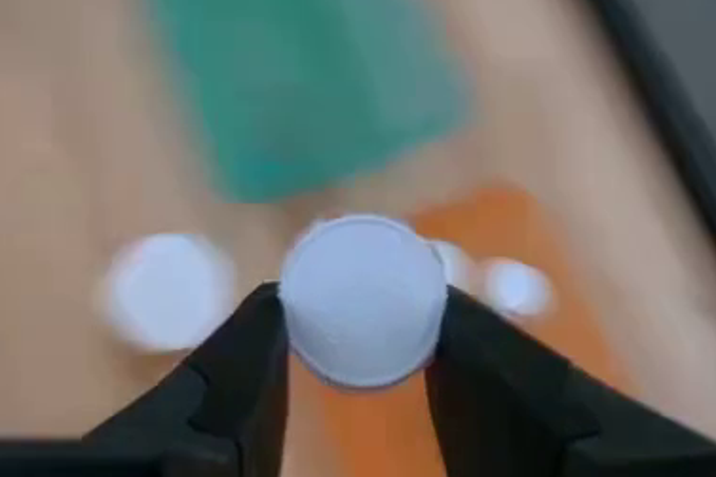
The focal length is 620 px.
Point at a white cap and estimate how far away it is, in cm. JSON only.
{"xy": [361, 276], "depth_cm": 8.9}
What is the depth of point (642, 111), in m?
0.441
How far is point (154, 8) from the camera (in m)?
0.351
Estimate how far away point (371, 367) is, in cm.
8.9
